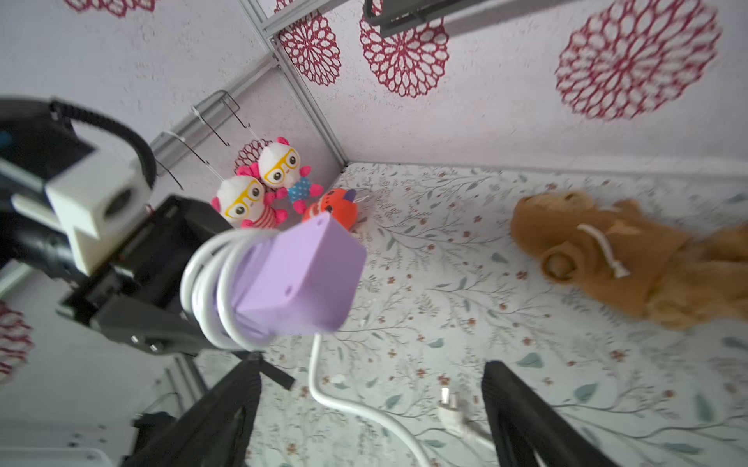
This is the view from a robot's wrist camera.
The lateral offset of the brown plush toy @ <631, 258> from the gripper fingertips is 29 centimetres right.
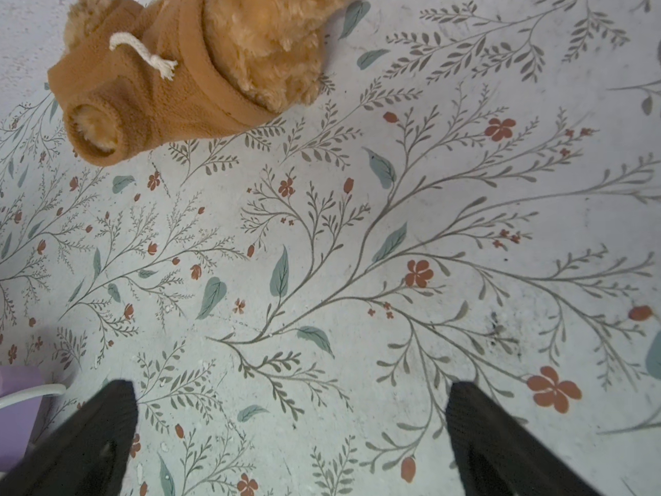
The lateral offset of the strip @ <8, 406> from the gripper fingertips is 23 centimetres left.
